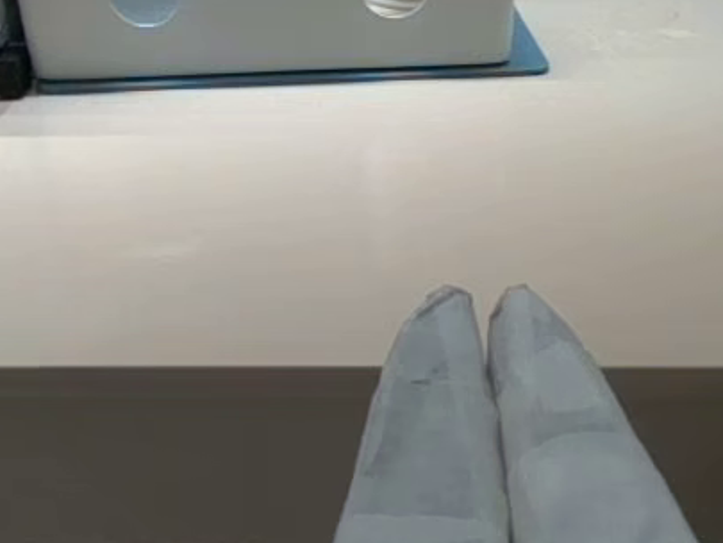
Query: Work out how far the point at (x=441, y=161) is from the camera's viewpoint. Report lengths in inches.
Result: 23.4 in
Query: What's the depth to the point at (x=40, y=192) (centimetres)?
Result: 56.7 cm
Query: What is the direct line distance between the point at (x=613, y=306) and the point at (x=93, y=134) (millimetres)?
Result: 299 mm
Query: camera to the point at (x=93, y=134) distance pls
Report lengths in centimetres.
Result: 62.6 cm
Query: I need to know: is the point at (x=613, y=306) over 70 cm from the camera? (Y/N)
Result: N
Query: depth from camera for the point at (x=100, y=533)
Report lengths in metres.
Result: 0.486 m
